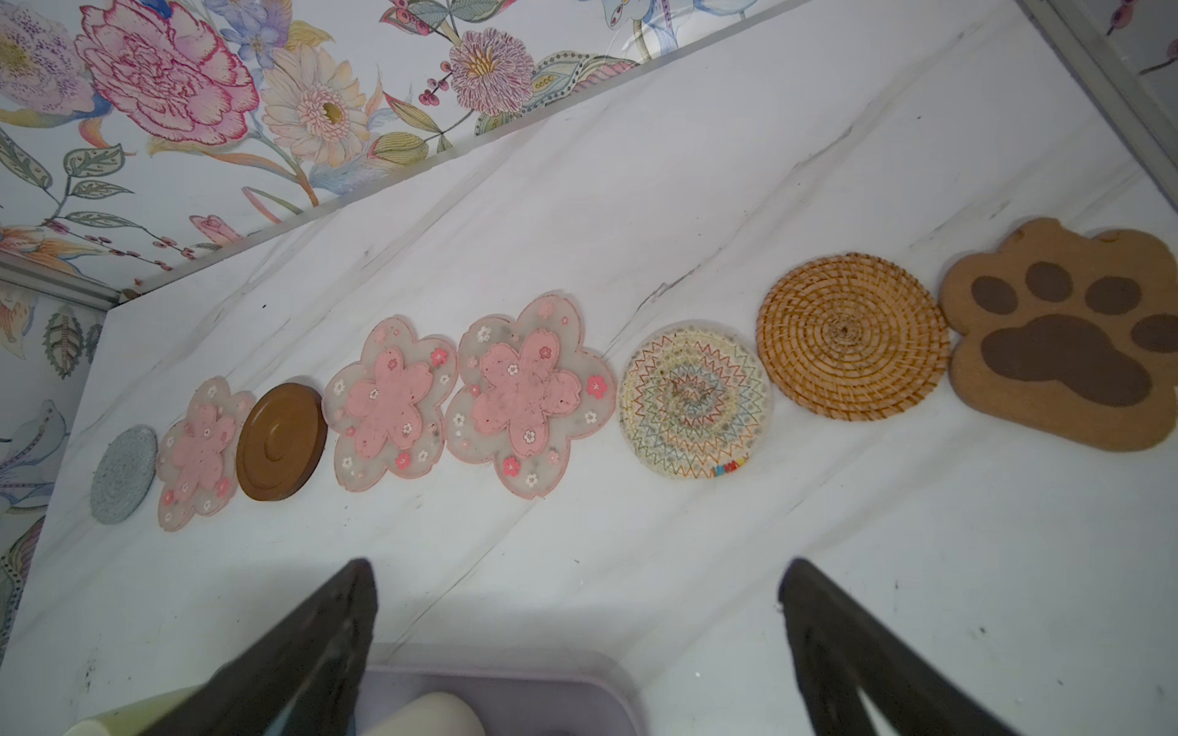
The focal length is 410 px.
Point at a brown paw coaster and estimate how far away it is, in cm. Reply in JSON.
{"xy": [1061, 308], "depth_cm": 23.3}
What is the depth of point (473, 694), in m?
0.280
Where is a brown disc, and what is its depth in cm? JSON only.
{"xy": [284, 430], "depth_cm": 41.3}
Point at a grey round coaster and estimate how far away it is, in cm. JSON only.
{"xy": [124, 473], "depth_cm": 49.8}
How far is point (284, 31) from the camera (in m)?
0.381
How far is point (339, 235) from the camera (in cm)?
49.1
